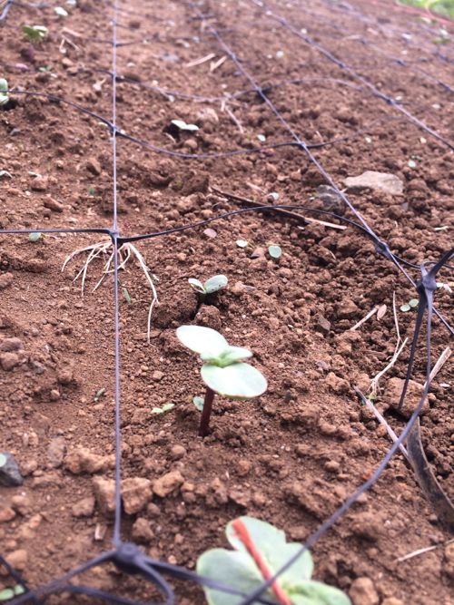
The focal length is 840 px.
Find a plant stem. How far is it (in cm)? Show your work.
Location: (206, 413)
Edge pixels: (202, 436), (210, 388)
Apparent span = √((210 - 202)² + (436 - 388)²) = 49 px
True span ≈ 2.3 cm
Depth = focal length × true span / apparent span = 840 × 2.3 / 49 = 39.4 cm
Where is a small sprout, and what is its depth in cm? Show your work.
Location: (221, 368)
Edge pixels: (196, 326), (238, 398)
Apparent span = √((238 - 196)² + (398 - 326)²) = 83 px
True span ≈ 3.8 cm
Depth = focal length × true span / apparent span = 840 × 3.8 / 83 = 38.5 cm
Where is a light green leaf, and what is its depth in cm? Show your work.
Location: (234, 380)
Edge pixels: (201, 375), (267, 385)
Apparent span = √((267 - 201)² + (385 - 375)²) = 67 px
True span ≈ 3.0 cm
Depth = focal length × true span / apparent span = 840 × 3.0 / 67 = 37.6 cm
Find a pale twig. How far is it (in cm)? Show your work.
Location: (395, 355)
Edge pixels: (375, 395), (395, 293)
Apparent span = √((395 - 375)² + (395 - 293)²) = 104 px
True span ≈ 5.6 cm
Depth = focal length × true span / apparent span = 840 × 5.6 / 104 = 45.2 cm
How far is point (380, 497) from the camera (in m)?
0.39
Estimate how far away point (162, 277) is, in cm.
49.8
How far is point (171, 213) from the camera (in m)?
0.55
